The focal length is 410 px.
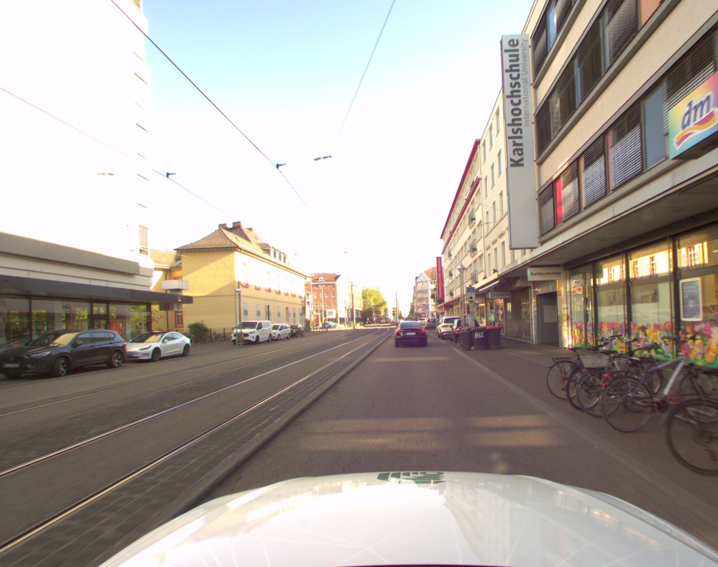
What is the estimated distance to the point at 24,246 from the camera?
19.8m

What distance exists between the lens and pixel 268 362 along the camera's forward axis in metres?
15.3

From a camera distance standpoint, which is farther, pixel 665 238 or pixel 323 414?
pixel 665 238

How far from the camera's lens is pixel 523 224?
60.9ft

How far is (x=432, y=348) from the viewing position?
20.2 meters

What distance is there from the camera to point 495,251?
29.3 m

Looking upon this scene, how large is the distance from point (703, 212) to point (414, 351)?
1304cm

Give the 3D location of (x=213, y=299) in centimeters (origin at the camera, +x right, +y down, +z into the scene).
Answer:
(-1379, 169, 4141)

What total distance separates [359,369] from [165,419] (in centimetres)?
660

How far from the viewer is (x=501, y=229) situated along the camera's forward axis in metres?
26.8

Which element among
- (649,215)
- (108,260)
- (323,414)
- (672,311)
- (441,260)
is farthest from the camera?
(441,260)

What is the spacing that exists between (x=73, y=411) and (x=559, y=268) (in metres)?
15.5

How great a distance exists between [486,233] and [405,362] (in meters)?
20.5

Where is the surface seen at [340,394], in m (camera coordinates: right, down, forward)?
(-0.35, 2.29, 8.41)

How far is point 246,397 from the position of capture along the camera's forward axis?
8.21 meters

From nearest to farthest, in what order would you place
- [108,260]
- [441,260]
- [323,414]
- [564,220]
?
1. [323,414]
2. [564,220]
3. [108,260]
4. [441,260]

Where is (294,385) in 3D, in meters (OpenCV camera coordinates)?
(-1.42, 2.33, 9.37)

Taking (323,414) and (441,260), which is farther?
(441,260)

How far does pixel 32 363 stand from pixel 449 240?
52037 millimetres

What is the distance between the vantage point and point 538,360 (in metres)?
12.4

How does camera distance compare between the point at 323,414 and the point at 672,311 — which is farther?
the point at 672,311

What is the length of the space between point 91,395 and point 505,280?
19.4m

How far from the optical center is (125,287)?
1036 inches
